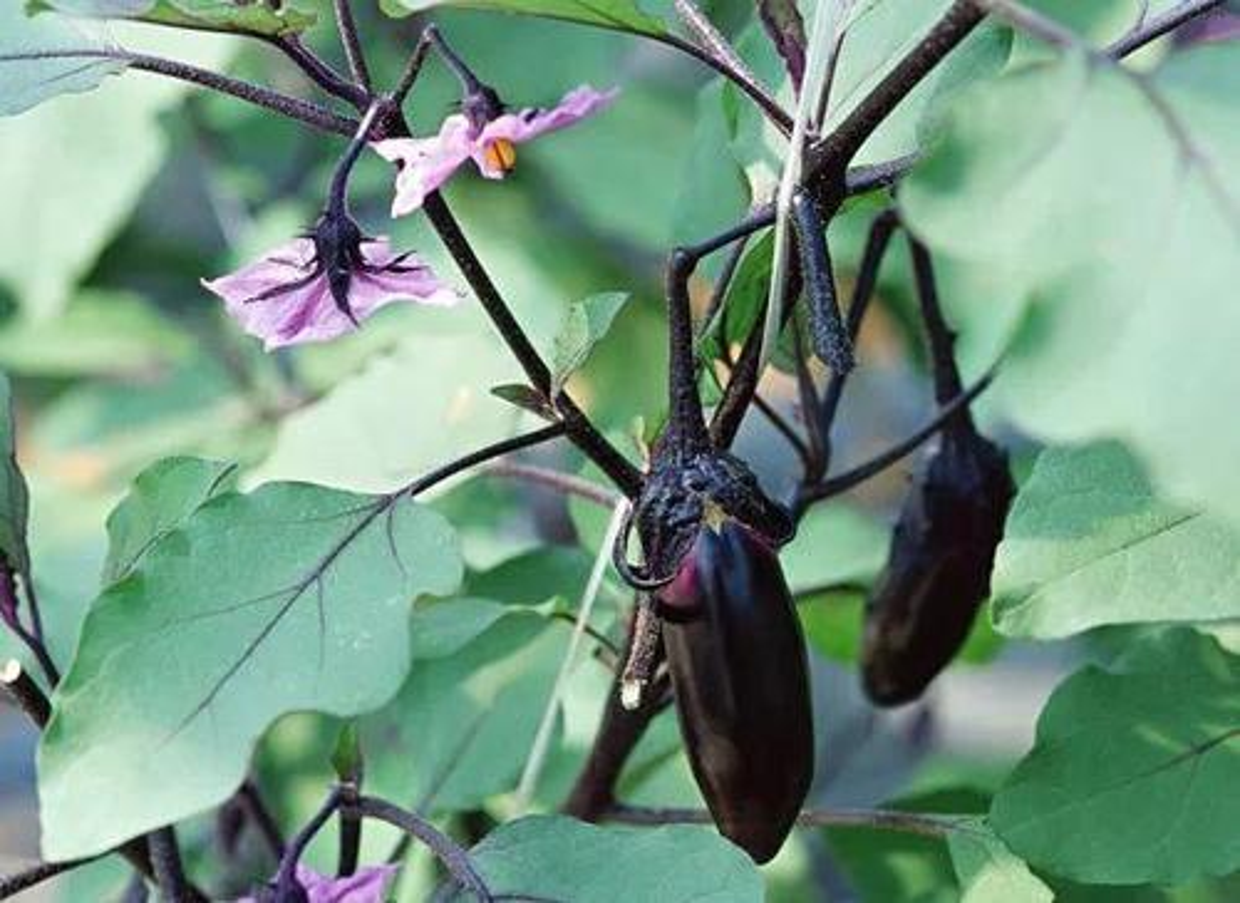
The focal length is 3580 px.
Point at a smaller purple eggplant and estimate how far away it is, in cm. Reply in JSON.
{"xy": [936, 566], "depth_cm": 86.1}
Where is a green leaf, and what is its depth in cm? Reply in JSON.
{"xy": [229, 653], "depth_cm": 68.5}
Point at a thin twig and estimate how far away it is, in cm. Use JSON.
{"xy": [804, 819], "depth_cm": 81.6}
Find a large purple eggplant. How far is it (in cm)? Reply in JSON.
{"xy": [740, 685], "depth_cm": 68.4}
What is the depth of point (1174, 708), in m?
0.779
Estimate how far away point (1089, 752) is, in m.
0.776
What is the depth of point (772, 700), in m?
0.687
